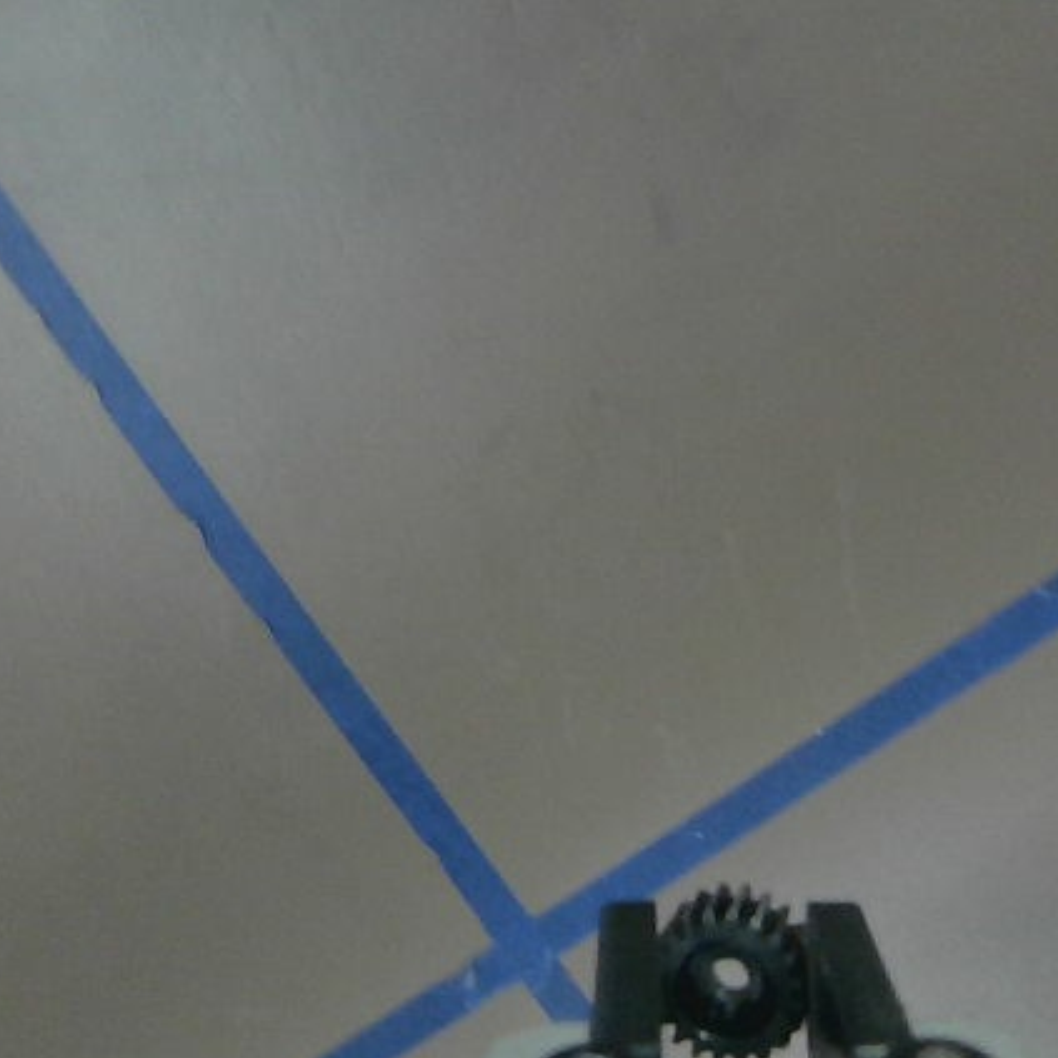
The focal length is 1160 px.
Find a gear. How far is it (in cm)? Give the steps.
Position in the image: (731, 946)
Opposite edges: (664, 975), (804, 975)
Apparent size = 804 − 664 = 140 px
True size ≈ 1.7 cm
Depth = focal length × true size ÷ apparent size = 1160 × 1.7 ÷ 140 = 14.1 cm
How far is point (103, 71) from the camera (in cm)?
23.9
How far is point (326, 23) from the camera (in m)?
0.23
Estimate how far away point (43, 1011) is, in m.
0.27
